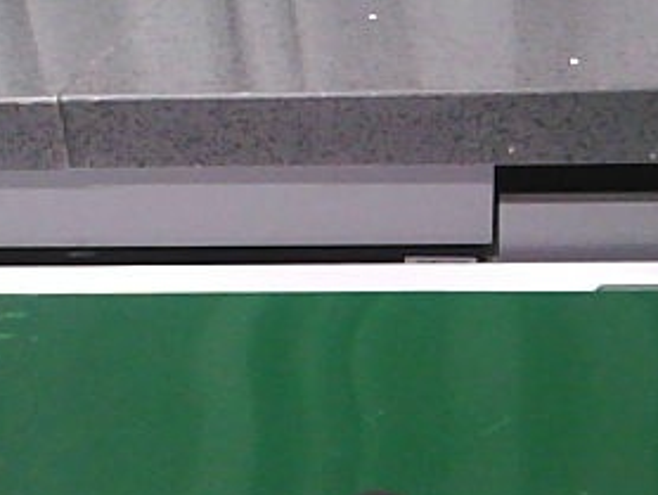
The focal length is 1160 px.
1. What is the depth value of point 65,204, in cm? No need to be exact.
63 cm, roughly.
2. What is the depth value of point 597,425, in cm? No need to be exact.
35 cm, roughly.
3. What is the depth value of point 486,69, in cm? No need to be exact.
61 cm, roughly.
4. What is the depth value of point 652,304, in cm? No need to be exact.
41 cm, roughly.
